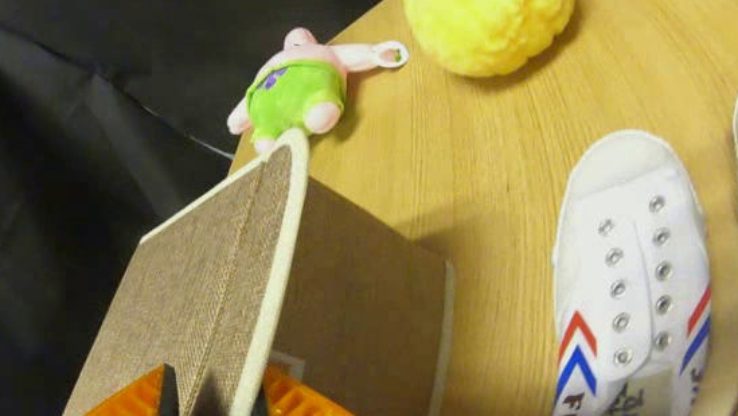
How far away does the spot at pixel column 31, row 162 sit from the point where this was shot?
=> 0.79 m
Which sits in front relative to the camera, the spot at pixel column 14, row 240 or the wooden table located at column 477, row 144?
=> the wooden table located at column 477, row 144
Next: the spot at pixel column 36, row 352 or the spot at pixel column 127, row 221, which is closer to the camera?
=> the spot at pixel column 36, row 352
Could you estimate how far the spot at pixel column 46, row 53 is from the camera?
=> 0.84 m
